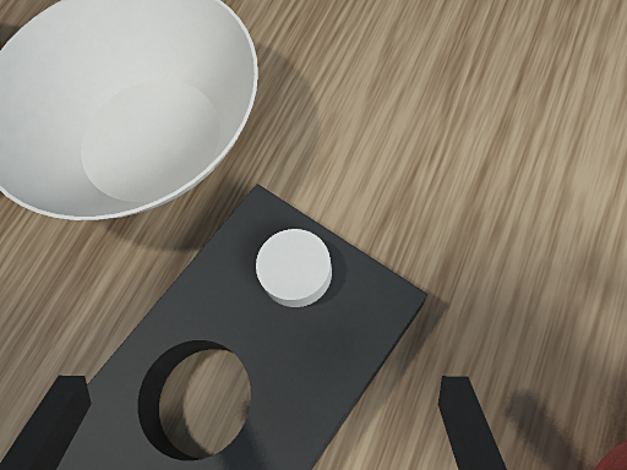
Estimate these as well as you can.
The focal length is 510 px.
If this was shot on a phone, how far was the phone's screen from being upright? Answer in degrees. 67
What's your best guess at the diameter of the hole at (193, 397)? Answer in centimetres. 4.3
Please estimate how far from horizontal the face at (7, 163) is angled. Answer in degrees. 60
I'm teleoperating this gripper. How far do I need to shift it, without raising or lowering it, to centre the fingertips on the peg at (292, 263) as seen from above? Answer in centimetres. 4.9
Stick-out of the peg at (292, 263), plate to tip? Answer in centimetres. 1.1
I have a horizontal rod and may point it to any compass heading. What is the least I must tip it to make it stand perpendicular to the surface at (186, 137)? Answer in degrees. 90
